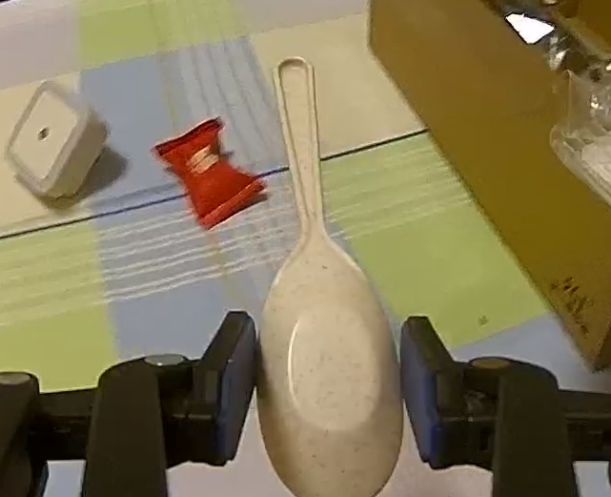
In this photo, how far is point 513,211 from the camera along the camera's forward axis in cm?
39.1

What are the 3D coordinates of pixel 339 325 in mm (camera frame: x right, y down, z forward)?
(7, 17, 152)

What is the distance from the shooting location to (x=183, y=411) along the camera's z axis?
4.26 inches

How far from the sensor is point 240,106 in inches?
20.42

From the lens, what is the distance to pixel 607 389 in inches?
13.31

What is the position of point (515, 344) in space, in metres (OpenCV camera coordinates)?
(0.110, 0.052, 0.363)

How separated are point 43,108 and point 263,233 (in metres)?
0.17

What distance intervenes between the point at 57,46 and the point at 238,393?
54.3 cm

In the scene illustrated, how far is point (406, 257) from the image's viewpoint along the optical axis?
0.41 meters

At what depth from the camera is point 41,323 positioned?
14.94 inches

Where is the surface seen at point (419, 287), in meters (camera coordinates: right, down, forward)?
(0.064, 0.022, 0.395)

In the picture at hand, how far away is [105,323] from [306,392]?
0.857 ft

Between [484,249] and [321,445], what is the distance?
29.4 cm

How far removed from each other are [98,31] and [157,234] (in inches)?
10.52

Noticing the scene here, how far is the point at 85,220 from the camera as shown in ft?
1.44

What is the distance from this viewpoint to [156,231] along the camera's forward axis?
1.416 ft

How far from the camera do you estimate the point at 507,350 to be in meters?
0.36

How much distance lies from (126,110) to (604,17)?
1.351ft
